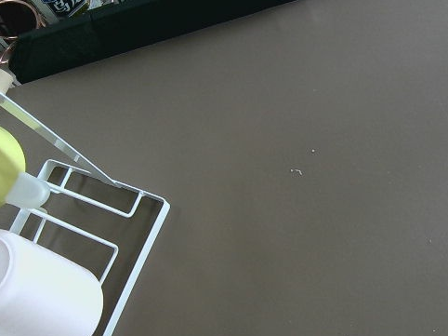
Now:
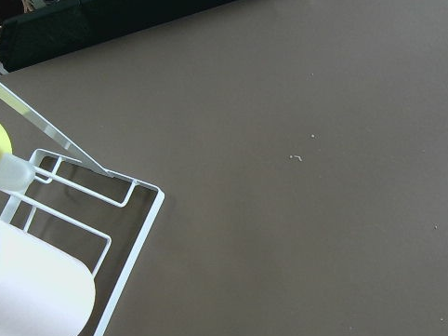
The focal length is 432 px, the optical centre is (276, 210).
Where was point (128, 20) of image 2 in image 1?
[137, 35]
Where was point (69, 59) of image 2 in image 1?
[79, 71]
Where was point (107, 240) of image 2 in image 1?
[114, 249]
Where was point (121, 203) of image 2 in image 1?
[128, 213]
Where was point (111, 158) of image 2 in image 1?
[117, 170]
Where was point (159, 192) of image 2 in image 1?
[165, 203]
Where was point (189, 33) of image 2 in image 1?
[195, 48]
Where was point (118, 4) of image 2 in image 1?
[127, 20]
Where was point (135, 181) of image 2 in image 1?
[141, 192]
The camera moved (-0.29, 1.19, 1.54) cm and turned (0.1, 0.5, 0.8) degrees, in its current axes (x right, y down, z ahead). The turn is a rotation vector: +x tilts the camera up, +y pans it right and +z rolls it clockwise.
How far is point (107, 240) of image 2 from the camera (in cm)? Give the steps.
In image 1: (114, 249)
Lens distortion: small
Corrected for the turn = (114, 249) rotated by (-0.1, -0.5, -0.8) degrees = (110, 252)
Parallax in y = 252 - 240 = 12 px
Pixels from centre = 252 - 210 = 42 px
Depth = (focal length * move down - pixels from centre * move ahead) / parallax = (432 * 1.19 - 42 * 1.54) / 12 = (514.08 - 64.68) / 12 = 449.4 / 12 = 37.4 cm
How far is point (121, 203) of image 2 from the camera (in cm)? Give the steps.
In image 1: (128, 213)
Lens distortion: small
Corrected for the turn = (128, 213) rotated by (-0.1, -0.5, -0.8) degrees = (124, 216)
Parallax in y = 216 - 203 = 13 px
Pixels from centre = 216 - 210 = 6 px
Depth = (focal length * move down - pixels from centre * move ahead) / parallax = (432 * 1.19 - 6 * 1.54) / 13 = (514.08 - 9.24) / 13 = 504.84 / 13 = 38.8 cm
